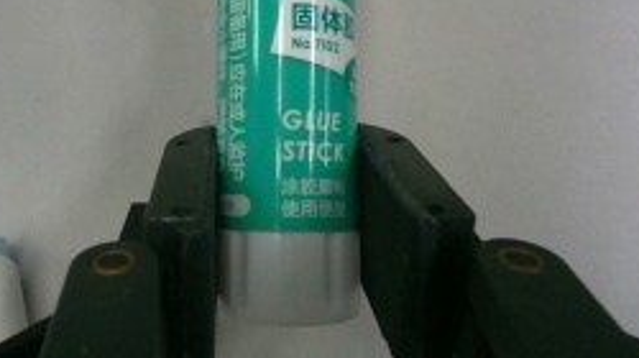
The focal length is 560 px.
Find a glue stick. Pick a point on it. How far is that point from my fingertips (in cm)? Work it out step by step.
Where the fingertips would meet: pixel (284, 170), depth ≈ 11.4 cm
Glue stick: pixel (287, 118), depth ≈ 7.6 cm
Ahead = object depth − fingertip depth = 7.6 − 11.4 = -3.8 cm
Right of the fingertips ≈ -0.3 cm
Down from the fingertips ≈ -0.9 cm
Straight-line distance = √(ahead² + right² + down²) = √((-3.8)² + (-0.3)² + (-0.9)²) = 3.9 cm
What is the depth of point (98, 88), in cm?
13.7
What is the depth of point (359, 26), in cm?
14.4
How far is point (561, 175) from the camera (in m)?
0.14
